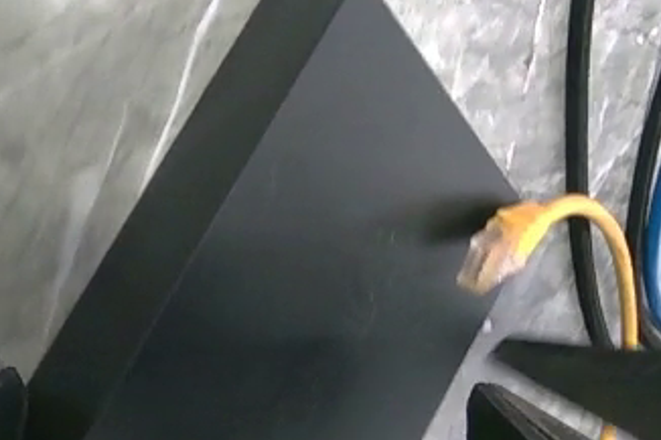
**Question:** If the image were cropped to keep only x >= width / 2, would the loose plug be cut out?
**Answer:** no

**Question:** If the image gets a direction arrow showing which way the gripper must move to reach the loose plug, does it point left or right?
**Answer:** right

